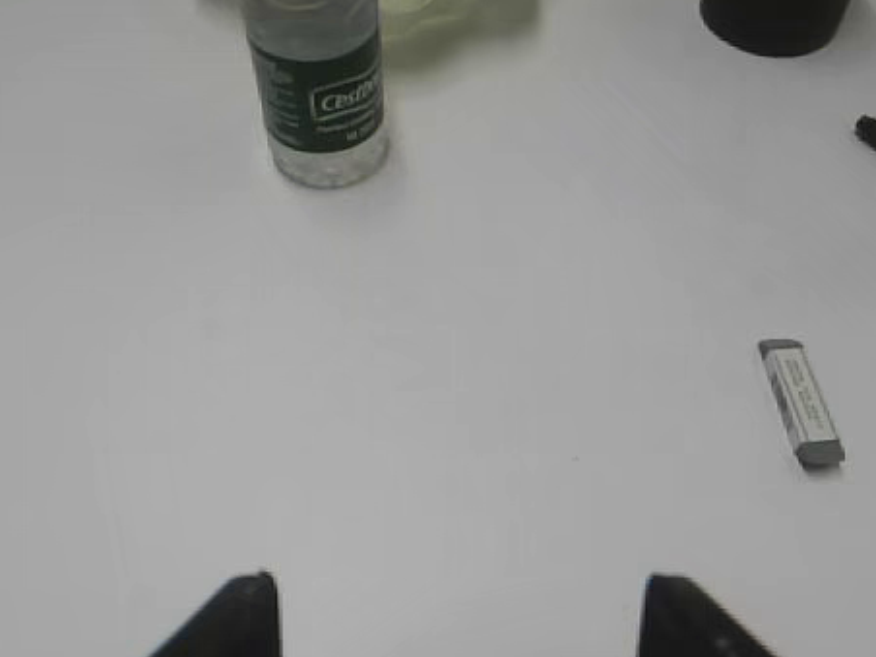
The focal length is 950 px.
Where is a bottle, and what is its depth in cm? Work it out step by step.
Pixel: (309, 6)
Edge pixels: (256, 74), (379, 66)
Apparent size = sqrt((379 - 256)**2 + (74 - 66)**2) = 123 px
Physical size ~ 5.4 cm
Distance from the camera = focal length * physical size / apparent size = 950 * 5.4 / 123 = 41.7 cm
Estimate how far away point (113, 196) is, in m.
0.464
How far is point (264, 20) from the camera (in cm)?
39.5
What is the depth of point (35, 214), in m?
0.457
